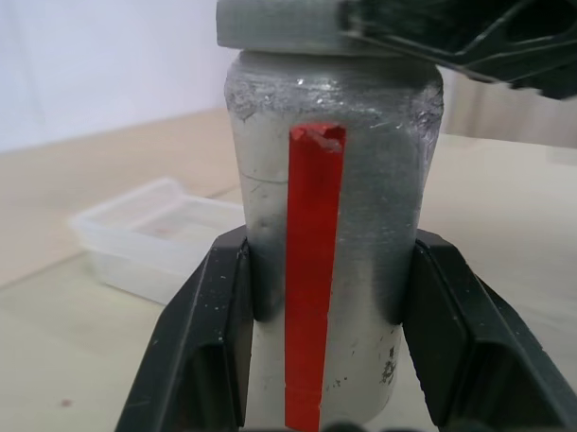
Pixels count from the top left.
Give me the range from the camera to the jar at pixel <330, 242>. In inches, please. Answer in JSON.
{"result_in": 2.6}
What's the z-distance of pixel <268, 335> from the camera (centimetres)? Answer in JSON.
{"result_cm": 9.1}
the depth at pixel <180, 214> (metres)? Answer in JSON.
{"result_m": 0.305}
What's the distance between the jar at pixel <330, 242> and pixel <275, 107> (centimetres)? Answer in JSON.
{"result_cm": 2.5}
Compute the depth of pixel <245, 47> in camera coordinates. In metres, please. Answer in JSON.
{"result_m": 0.064}
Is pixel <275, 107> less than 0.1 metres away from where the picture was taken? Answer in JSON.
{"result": true}
